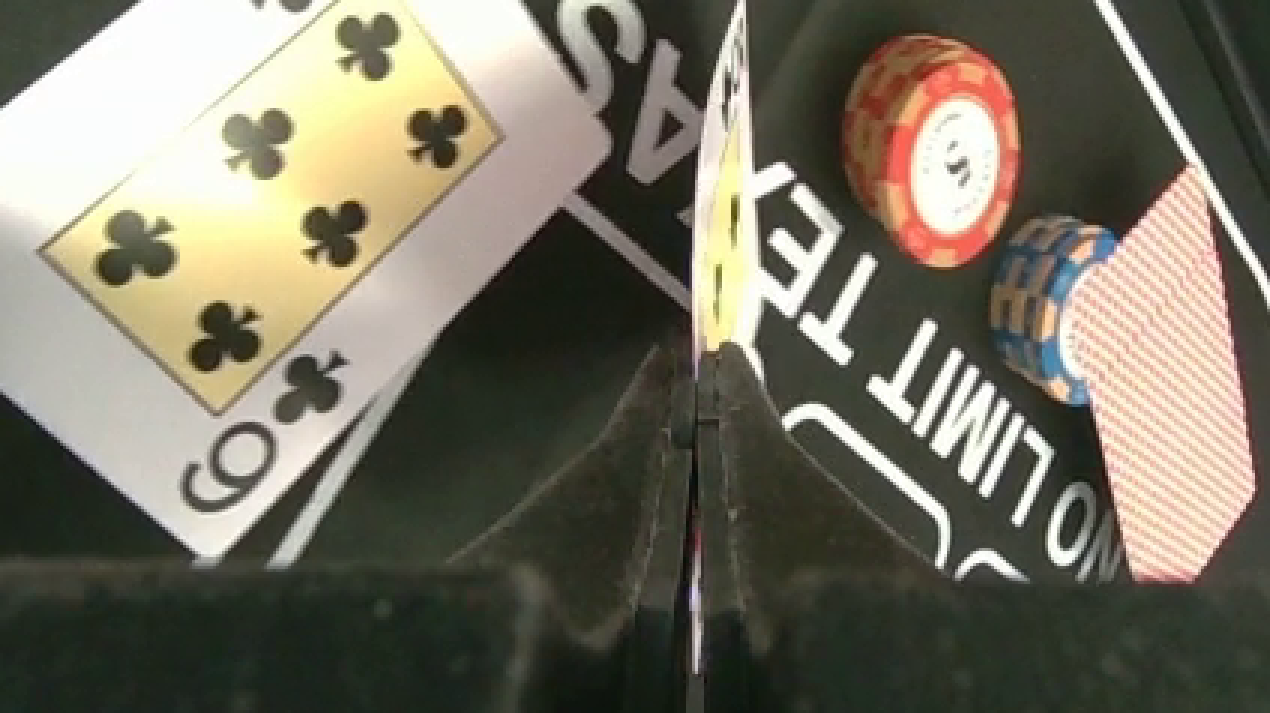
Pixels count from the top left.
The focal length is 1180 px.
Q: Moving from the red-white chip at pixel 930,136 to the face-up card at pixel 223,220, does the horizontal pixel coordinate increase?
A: no
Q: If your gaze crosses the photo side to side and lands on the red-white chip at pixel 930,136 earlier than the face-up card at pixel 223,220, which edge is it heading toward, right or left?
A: left
